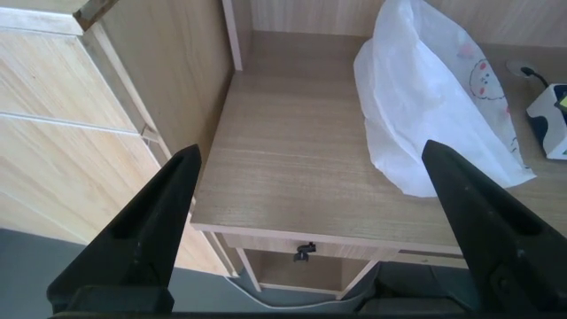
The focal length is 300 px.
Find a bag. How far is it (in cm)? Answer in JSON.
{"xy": [430, 89], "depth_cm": 37.8}
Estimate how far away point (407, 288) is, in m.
0.998
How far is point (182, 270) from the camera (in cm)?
104.2
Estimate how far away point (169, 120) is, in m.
0.391
